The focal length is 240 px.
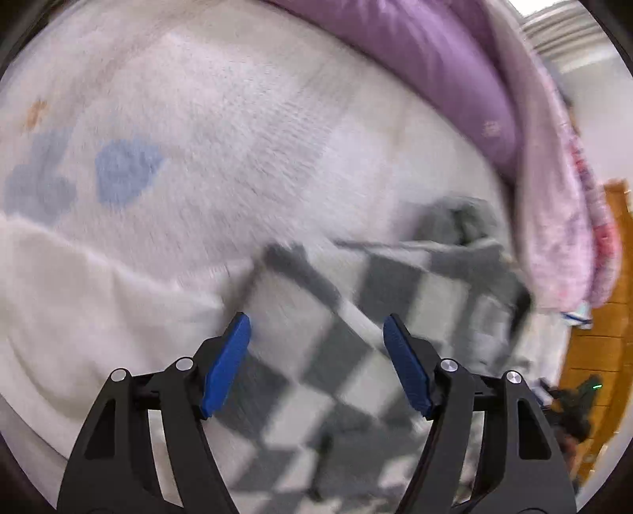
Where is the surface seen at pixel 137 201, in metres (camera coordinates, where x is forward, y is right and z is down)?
(0.122, -0.113, -0.036)

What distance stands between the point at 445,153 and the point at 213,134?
0.255 metres

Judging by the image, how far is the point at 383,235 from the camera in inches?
7.62

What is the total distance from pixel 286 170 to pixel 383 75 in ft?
0.633

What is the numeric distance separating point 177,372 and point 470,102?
41.3 centimetres

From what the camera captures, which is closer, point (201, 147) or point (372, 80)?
point (201, 147)

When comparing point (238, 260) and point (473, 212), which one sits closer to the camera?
point (238, 260)

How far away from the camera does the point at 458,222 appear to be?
0.195 m

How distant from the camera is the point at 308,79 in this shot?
180mm

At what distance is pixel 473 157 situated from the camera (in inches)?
10.98

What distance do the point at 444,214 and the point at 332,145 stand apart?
0.385 feet

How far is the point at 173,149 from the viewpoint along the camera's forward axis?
0.134 metres

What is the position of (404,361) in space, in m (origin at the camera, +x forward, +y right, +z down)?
(0.084, 0.035, 0.040)

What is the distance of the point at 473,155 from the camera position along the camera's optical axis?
0.280m

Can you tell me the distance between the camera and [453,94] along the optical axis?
239 millimetres

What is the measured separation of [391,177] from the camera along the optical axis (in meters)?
0.205
